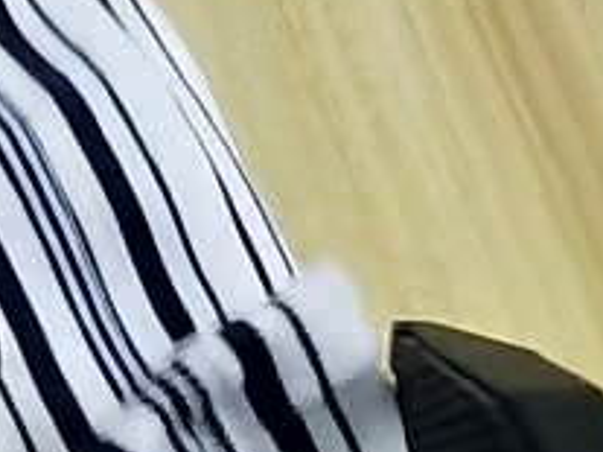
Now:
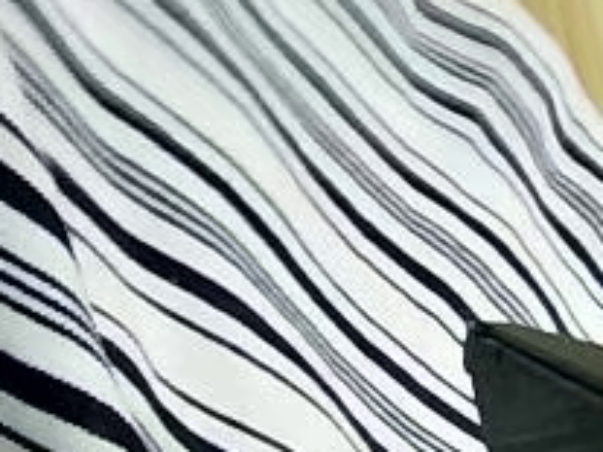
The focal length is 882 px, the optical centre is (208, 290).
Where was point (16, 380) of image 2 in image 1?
moved
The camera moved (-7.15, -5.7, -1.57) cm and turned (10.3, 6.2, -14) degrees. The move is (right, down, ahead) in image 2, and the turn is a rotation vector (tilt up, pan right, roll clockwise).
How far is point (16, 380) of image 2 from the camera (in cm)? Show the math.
Match in image 1: it moved, so can't triangulate
Depth ≈ 11.0 cm
